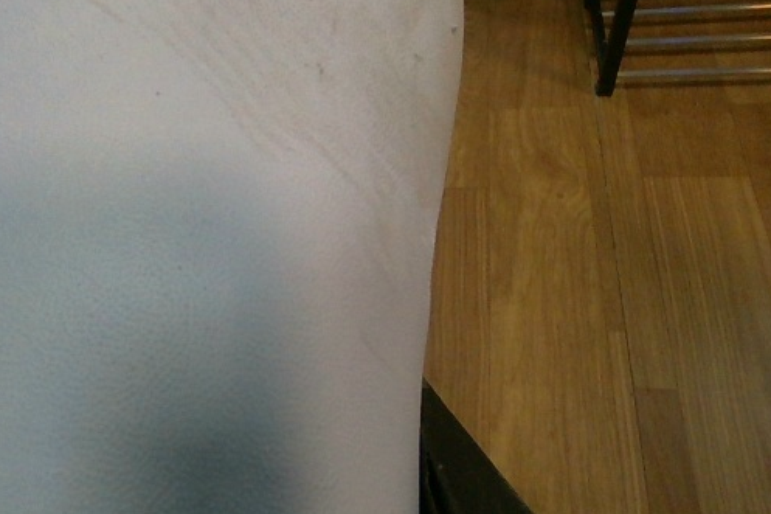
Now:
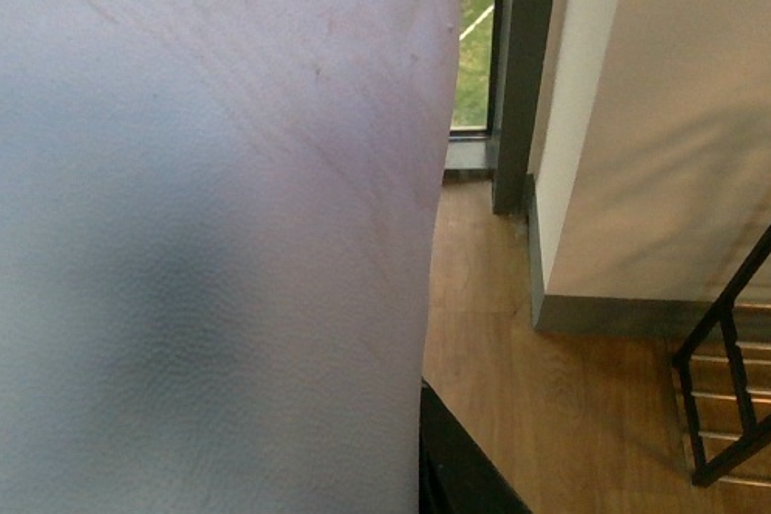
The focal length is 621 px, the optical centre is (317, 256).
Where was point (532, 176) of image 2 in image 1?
hidden
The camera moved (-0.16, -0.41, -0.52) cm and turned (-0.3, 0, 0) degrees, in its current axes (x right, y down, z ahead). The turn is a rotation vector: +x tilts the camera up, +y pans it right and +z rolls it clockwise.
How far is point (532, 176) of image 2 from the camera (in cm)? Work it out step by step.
In image 1: hidden, so can't triangulate
Depth: about 95.7 cm
